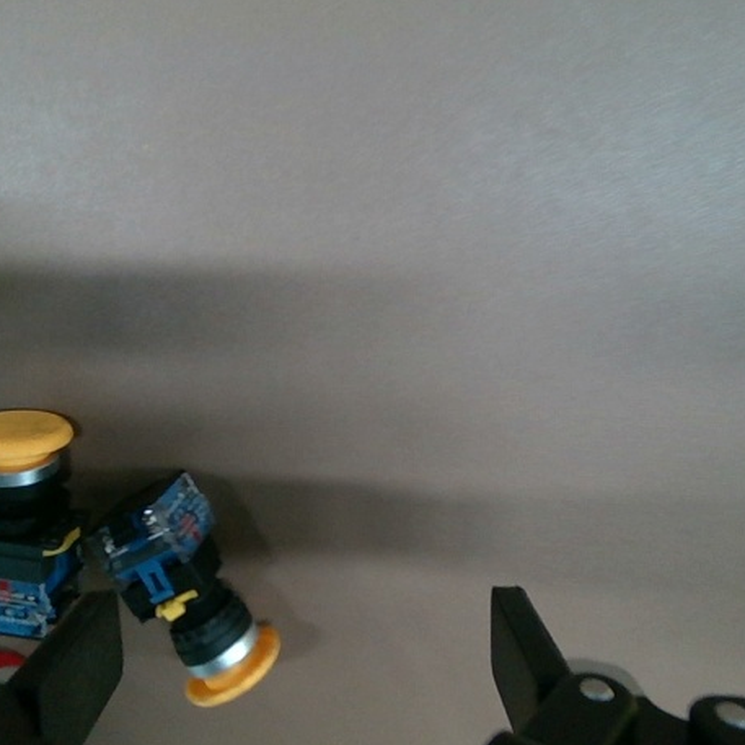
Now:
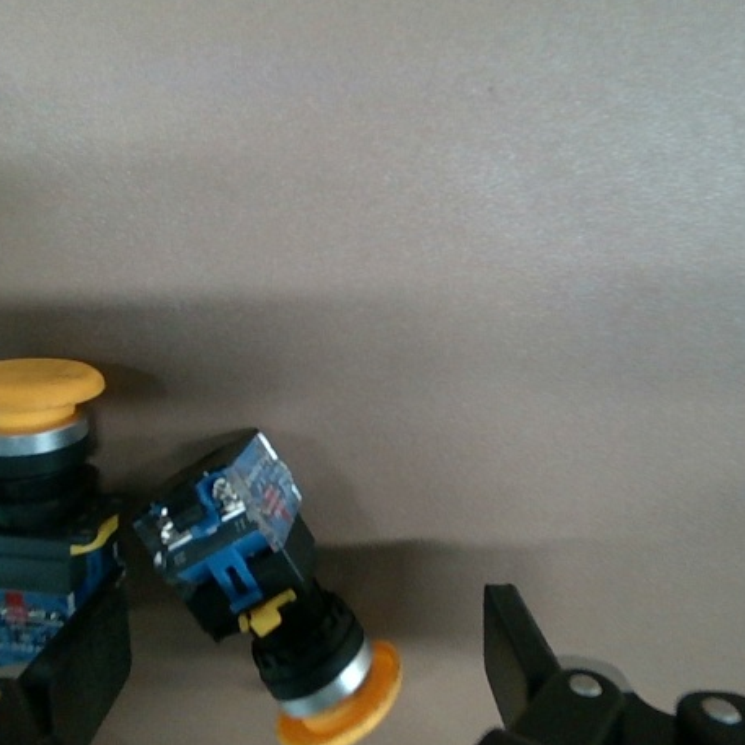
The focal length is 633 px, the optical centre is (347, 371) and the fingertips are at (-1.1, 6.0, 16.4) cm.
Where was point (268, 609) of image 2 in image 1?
[176, 603]
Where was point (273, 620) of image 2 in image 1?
[179, 610]
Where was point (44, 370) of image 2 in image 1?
[29, 424]
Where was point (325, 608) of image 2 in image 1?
[221, 604]
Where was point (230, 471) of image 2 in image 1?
[154, 506]
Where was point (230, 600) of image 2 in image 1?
[151, 595]
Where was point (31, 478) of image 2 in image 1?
[17, 502]
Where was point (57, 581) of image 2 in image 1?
[33, 574]
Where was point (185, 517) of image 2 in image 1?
[122, 536]
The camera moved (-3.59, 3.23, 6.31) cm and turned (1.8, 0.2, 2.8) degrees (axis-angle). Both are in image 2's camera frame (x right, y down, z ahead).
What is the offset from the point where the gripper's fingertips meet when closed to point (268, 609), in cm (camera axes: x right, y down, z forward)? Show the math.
In image 1: (176, 603)
Lens distortion: small
With the camera's turn undone = (176, 603) rotated by (-1.8, -0.2, -2.8) degrees = (184, 634)
Parallax in x = 184 - 268 = -84 px
Pixels from centre = 184 - 347 = -163 px
Depth = (focal length * move right - pixels from centre * move ahead) / parallax = (633 * (-3.59) - (-163) * 6.31) / (-84) = (-2272.47 - (-1028.53)) / (-84) = -1243.94 / (-84) = 14.8 cm
Right of the camera = (x - centre x) * depth / focal length = (268 - 347) * 14.8 / 633 = -1.8 cm
Down from the camera = (y - centre y) * depth / focal length = (609 - 371) * 14.8 / 633 = 5.6 cm
From the fingertips = (right, down, depth) - fingertips = (-1.8, 5.6, 14.8) - (-1.1, 6.0, 16.4) = (-0.7, -0.4, -1.6) cm
Between the fingers? yes
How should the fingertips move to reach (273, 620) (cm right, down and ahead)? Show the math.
In image 1: (179, 610)
Lens distortion: small
With the camera's turn undone = (179, 610) rotated by (-1.8, -0.2, -2.8) degrees = (187, 641)
Parallax in x = 187 - 273 = -86 px
Pixels from centre = 187 - 347 = -160 px
Depth = (focal length * move right - pixels from centre * move ahead) / parallax = (633 * (-3.59) - (-160) * 6.31) / (-86) = (-2272.47 - (-1009.6)) / (-86) = -1262.87 / (-86) = 14.7 cm
Right of the camera = (x - centre x) * depth / focal length = (273 - 347) * 14.7 / 633 = -1.7 cm
Down from the camera = (y - centre y) * depth / focal length = (620 - 371) * 14.7 / 633 = 5.8 cm
From the fingertips = (right, down, depth) - fingertips = (-1.7, 5.8, 14.7) - (-1.1, 6.0, 16.4) = (-0.6, -0.2, -1.7) cm
Between the fingers? yes
